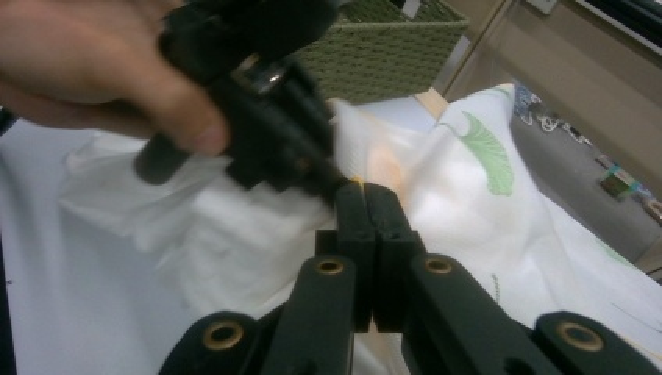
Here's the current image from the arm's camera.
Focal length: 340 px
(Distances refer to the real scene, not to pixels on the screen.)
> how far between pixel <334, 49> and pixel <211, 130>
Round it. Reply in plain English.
It's about 27 centimeters.
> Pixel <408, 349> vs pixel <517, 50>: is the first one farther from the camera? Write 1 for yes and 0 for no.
0
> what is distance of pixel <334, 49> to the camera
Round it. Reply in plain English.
37 centimeters, roughly.
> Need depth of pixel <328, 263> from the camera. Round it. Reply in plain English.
It's roughly 7 centimeters from the lens.
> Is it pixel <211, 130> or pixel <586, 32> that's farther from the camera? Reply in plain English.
Looks like pixel <586, 32>.
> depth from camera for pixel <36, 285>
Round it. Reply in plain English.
I'd estimate 23 centimeters.
